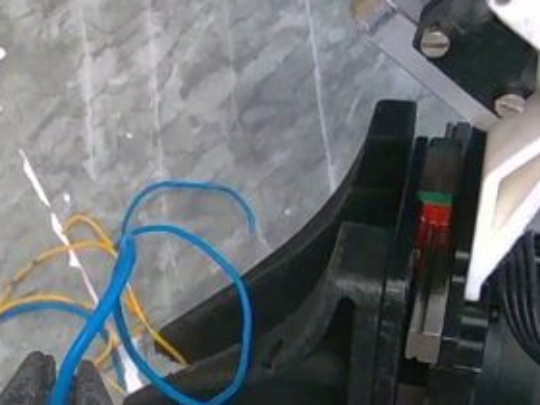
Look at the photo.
Operator: How far away from the viewer does point <378, 22> sit?
Robot: Somewhere near 17.3 cm.
Operator: Checking: how far is point <243, 180> from my camera right now?
Robot: 35.5 cm, roughly.
Operator: Compute the norm of the vector from point <218, 182> to point <110, 164>.
Robot: 4.7 cm or so.
